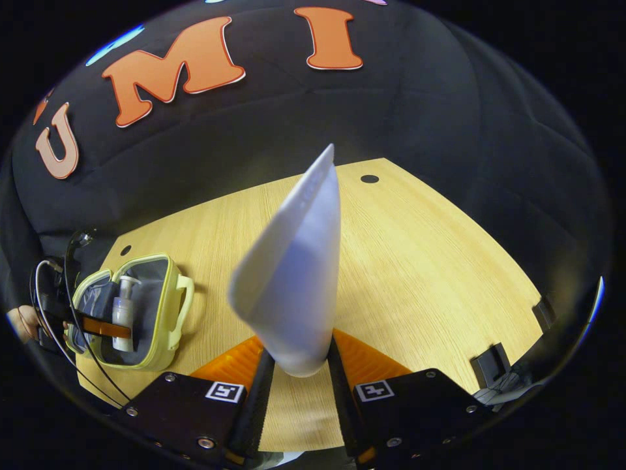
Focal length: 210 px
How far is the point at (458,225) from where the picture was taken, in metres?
0.402 metres.
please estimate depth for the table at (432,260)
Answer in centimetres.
34.8 centimetres.
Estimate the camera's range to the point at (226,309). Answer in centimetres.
32.8 centimetres.
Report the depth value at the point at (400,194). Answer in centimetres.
51.4 centimetres.
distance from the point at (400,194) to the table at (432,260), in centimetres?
24.2 centimetres.
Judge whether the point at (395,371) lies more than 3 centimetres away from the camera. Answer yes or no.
Yes.
